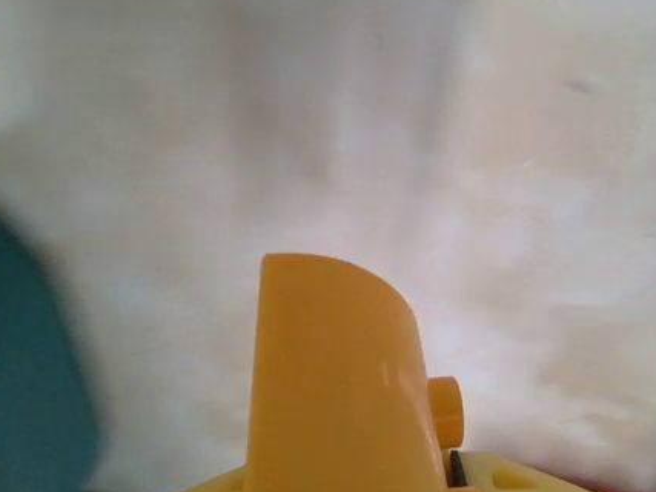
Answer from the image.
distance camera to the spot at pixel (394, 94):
13 cm.
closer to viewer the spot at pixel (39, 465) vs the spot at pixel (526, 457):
The spot at pixel (526, 457).
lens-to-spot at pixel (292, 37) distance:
14 cm.
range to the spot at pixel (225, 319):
20 cm.
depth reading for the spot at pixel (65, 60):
17 cm.
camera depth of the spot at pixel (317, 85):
14 cm.
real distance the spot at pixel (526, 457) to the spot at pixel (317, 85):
12 cm.
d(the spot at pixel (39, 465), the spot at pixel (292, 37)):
17 cm.
